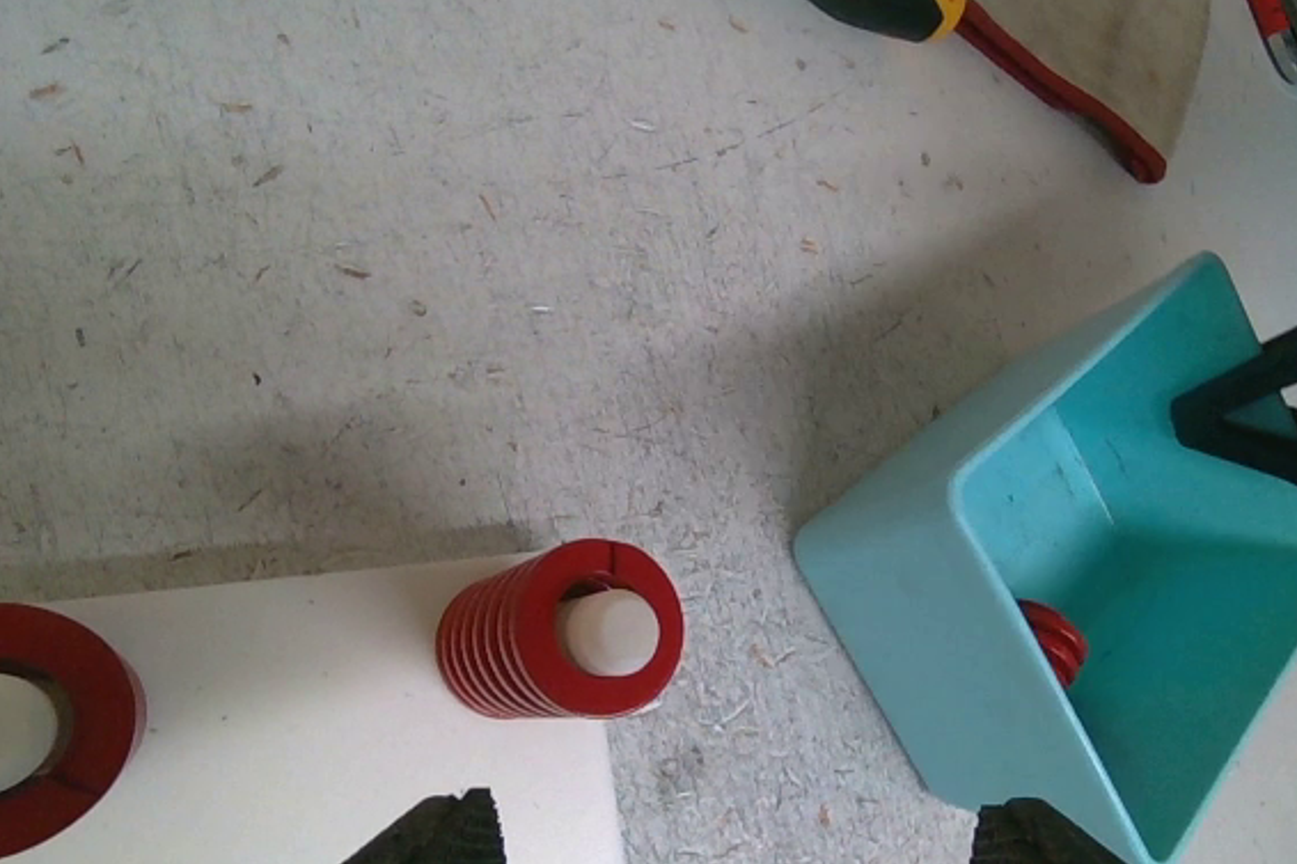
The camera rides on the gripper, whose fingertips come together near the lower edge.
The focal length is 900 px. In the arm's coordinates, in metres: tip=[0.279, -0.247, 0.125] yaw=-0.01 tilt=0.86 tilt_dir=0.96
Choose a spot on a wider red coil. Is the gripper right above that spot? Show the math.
Wider red coil: at (51, 718)
Going straight down, the gripper lands at: (455, 797)
Error right in the image: about -0.066 m
Error up in the image: about 0.013 m
Image right, in the arm's axes = (cos(yaw), sin(yaw)) = (cos(-0.01), sin(-0.01)) = (1.000, -0.010)
Image up, in the arm's axes = (-sin(yaw), cos(yaw)) = (0.010, 1.000)
Move = error right * image right + error up * image up = -0.066 * (1.000, -0.010) + 0.013 * (0.010, 1.000) = (-0.066, 0.014) m
Goal = tip + move = (0.279, -0.247) + (-0.066, 0.014) = (0.213, -0.233) m
Length of the move = sqrt((-0.066)^2 + 0.014^2) = 0.067 m
Lined up (within 0.02 m)? 0.067 >= 0.02, so no
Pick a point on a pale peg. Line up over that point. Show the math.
Pale peg: at (601, 635)
Going straight down, the gripper lands at: (455, 797)
Error right in the image: about 0.002 m
Error up in the image: about 0.027 m
Image right, in the arm's axes = (cos(yaw), sin(yaw)) = (cos(-0.01), sin(-0.01)) = (1.000, -0.010)
Image up, in the arm's axes = (-sin(yaw), cos(yaw)) = (0.010, 1.000)
Move = error right * image right + error up * image up = 0.002 * (1.000, -0.010) + 0.027 * (0.010, 1.000) = (0.002, 0.027) m
Goal = tip + move = (0.279, -0.247) + (0.002, 0.027) = (0.281, -0.220) m
Length of the move = sqrt(0.002^2 + 0.027^2) = 0.027 m
Already lined up (within 0.02 m)? 0.027 >= 0.02, so no
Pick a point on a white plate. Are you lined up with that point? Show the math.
White plate: at (294, 757)
Going straight down, the gripper lands at: (455, 797)
Error right in the image: about -0.034 m
Error up in the image: about 0.009 m
Image right, in the arm's axes = (cos(yaw), sin(yaw)) = (cos(-0.01), sin(-0.01)) = (1.000, -0.010)
Image up, in the arm's axes = (-sin(yaw), cos(yaw)) = (0.010, 1.000)
Move = error right * image right + error up * image up = -0.034 * (1.000, -0.010) + 0.009 * (0.010, 1.000) = (-0.034, 0.009) m
Goal = tip + move = (0.279, -0.247) + (-0.034, 0.009) = (0.245, -0.238) m
Length of the move = sqrt((-0.034)^2 + 0.009^2) = 0.035 m
Lined up (within 0.02 m)? 0.035 >= 0.02, so no
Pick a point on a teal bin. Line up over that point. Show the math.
Teal bin: at (910, 597)
Going straight down, the gripper lands at: (455, 797)
Error right in the image: about 0.095 m
Error up in the image: about 0.045 m
Image right, in the arm's axes = (cos(yaw), sin(yaw)) = (cos(-0.01), sin(-0.01)) = (1.000, -0.010)
Image up, in the arm's axes = (-sin(yaw), cos(yaw)) = (0.010, 1.000)
Move = error right * image right + error up * image up = 0.095 * (1.000, -0.010) + 0.045 * (0.010, 1.000) = (0.095, 0.044) m
Goal = tip + move = (0.279, -0.247) + (0.095, 0.044) = (0.374, -0.203) m
Length of the move = sqrt(0.095^2 + 0.044^2) = 0.105 m
Already lined up (within 0.02 m)? 0.105 >= 0.02, so no
